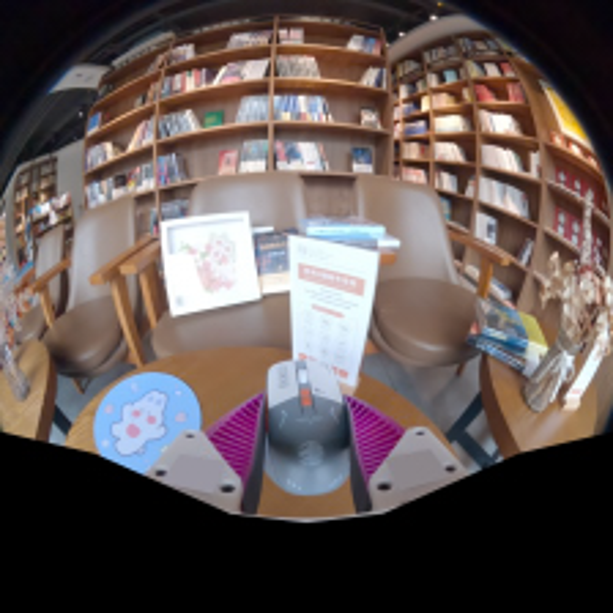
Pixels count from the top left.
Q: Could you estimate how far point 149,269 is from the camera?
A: About 62.2 centimeters from the camera.
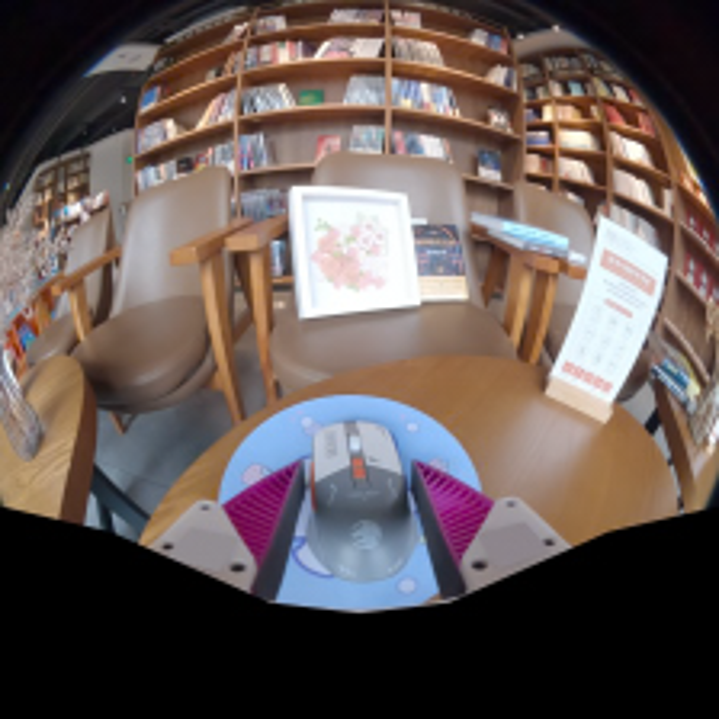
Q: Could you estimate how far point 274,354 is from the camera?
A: About 50.1 centimeters from the camera.
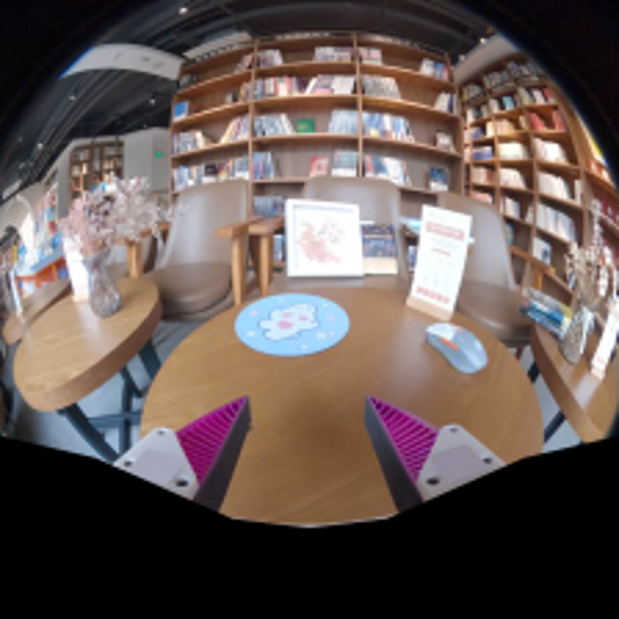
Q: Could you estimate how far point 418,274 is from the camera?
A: About 46.6 centimeters from the camera.
